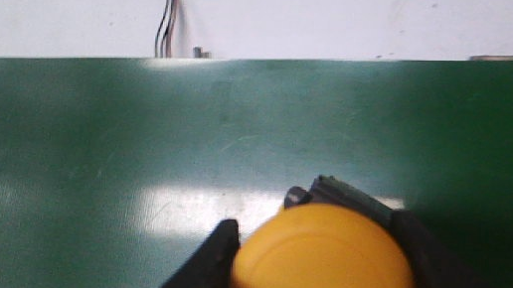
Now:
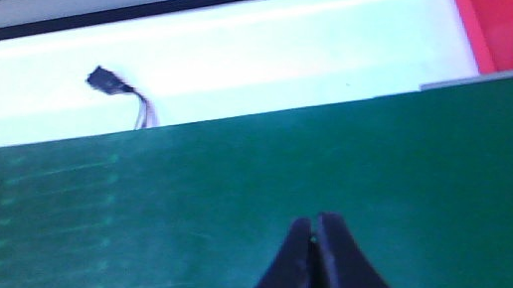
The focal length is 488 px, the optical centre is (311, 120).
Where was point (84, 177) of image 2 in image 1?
[87, 112]
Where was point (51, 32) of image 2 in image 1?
out of view
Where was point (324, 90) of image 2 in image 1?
[402, 11]
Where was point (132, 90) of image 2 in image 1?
out of view
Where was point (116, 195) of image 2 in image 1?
[125, 144]
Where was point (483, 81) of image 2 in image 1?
out of view
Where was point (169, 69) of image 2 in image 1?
out of view
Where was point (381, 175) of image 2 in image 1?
[466, 179]
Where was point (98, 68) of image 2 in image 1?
out of view
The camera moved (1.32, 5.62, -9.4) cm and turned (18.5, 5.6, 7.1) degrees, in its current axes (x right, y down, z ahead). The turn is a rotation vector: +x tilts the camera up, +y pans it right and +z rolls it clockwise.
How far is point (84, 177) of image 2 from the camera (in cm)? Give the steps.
In image 1: (87, 112)
Lens distortion: small
With the camera's turn undone = (87, 112) rotated by (-18.5, -5.6, -7.1) degrees = (21, 313)
Parallax in y = 313 − 177 = 136 px
Pixels from centre = 313 − 120 = 193 px
Depth = (focal length × move down − pixels from centre × move ahead) / parallax = (488 × 5.62 − 193 × (-9.4)) / 136 = (2742.56 − (-1814.2)) / 136 = 4556.76 / 136 = 33.5 cm
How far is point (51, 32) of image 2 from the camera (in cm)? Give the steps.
In image 1: out of view, so can't triangulate
Depth ≈ 51.2 cm
